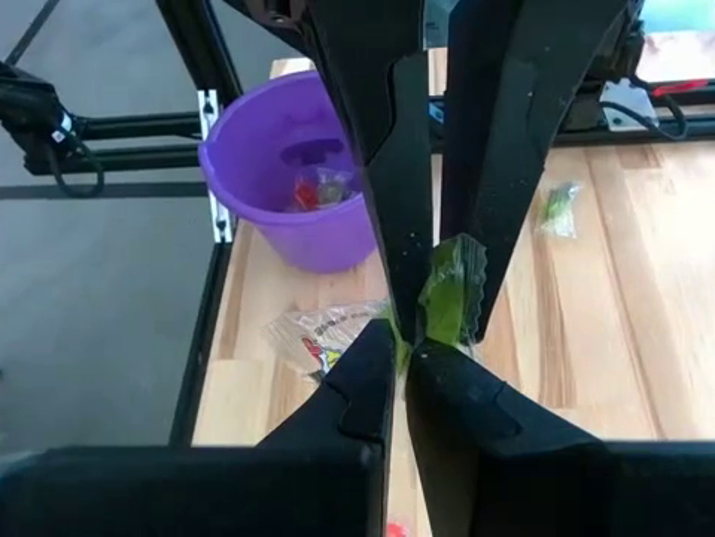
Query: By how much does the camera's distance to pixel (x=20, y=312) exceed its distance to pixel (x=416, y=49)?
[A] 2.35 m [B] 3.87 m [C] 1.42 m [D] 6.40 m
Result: [C] 1.42 m
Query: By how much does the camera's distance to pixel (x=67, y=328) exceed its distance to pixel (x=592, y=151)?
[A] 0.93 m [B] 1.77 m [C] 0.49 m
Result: [A] 0.93 m
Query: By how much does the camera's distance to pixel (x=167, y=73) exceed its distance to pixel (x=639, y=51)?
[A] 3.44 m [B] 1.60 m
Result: [B] 1.60 m
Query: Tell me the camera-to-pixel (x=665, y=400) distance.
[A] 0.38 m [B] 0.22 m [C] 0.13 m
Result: [A] 0.38 m
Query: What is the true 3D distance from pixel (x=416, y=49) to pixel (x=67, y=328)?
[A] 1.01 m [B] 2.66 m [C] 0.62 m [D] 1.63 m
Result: [D] 1.63 m
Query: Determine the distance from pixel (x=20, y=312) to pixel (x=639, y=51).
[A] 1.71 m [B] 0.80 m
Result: [A] 1.71 m
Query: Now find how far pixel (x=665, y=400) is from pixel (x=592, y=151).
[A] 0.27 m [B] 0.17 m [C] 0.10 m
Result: [A] 0.27 m
